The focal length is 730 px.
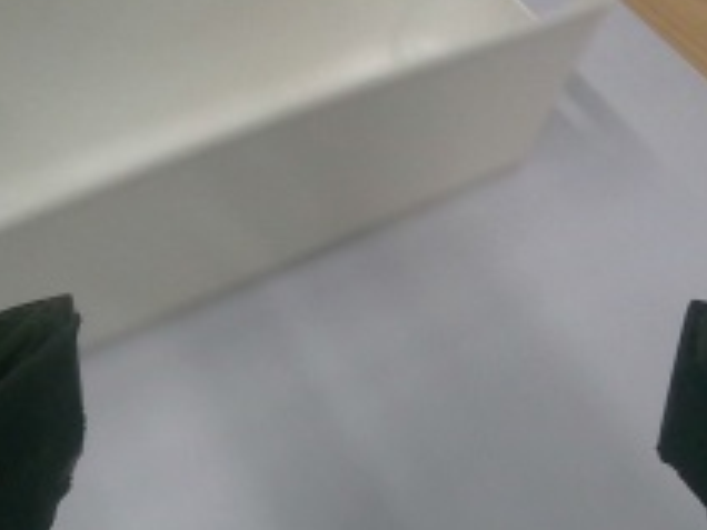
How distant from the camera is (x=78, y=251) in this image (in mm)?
206

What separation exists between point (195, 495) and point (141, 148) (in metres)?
0.15

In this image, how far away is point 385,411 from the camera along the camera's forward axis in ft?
0.87

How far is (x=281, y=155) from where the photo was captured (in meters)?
0.22

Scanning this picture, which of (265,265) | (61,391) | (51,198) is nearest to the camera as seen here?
(61,391)

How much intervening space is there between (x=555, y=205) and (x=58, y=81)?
0.21 meters

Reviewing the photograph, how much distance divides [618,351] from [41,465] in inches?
9.84

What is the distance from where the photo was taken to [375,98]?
22.2cm

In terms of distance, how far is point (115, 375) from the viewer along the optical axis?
0.26 meters

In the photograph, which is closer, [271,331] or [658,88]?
[271,331]

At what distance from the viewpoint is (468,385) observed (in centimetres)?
27.3

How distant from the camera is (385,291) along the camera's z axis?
0.950 ft

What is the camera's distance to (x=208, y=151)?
0.20 meters

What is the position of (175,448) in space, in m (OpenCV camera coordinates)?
(-0.063, 0.065, 0.249)

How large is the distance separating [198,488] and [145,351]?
0.184 feet

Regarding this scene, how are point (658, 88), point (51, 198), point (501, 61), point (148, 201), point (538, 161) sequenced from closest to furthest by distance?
point (51, 198) → point (148, 201) → point (501, 61) → point (538, 161) → point (658, 88)

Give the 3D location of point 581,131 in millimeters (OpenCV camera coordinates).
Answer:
(103, -61, 343)

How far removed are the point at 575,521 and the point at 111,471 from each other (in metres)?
0.16

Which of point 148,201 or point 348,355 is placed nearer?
point 148,201

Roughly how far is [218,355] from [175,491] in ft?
0.17

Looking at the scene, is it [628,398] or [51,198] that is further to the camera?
[628,398]

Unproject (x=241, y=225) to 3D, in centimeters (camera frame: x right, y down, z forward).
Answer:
(-3.8, -1.3, 24.1)

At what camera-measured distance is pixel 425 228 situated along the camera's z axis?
30.7 centimetres
